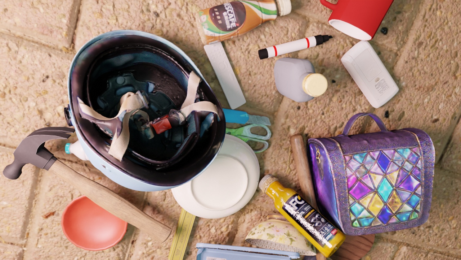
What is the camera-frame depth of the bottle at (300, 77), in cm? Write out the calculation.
Opposite edges: (274, 80), (327, 80)
Actual size across the line of sight ~ 9.1 cm
Size in the image = 327 - 274 = 53 px
Focal length ~ 330 px
Distance from the camera = focal length * actual size / size in the image = 330 * 9.1 / 53 = 56.7 cm
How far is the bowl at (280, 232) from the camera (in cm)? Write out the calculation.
Opposite edges: (245, 238), (316, 251)
Actual size across the line of sight ~ 14.9 cm
Size in the image = sqrt((316 - 245)**2 + (251 - 238)**2) = 72 px
Distance from the camera = focal length * actual size / size in the image = 330 * 14.9 / 72 = 68.3 cm
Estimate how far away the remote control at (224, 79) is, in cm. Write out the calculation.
Opposite edges: (211, 44), (239, 106)
Actual size across the line of sight ~ 12.9 cm
Size in the image = sqrt((239 - 211)**2 + (106 - 44)**2) = 68 px
Distance from the camera = focal length * actual size / size in the image = 330 * 12.9 / 68 = 62.6 cm
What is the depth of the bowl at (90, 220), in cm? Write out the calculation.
Opposite edges: (65, 208), (119, 242)
Actual size across the line of sight ~ 12.5 cm
Size in the image = sqrt((119 - 65)**2 + (242 - 208)**2) = 64 px
Distance from the camera = focal length * actual size / size in the image = 330 * 12.5 / 64 = 64.5 cm
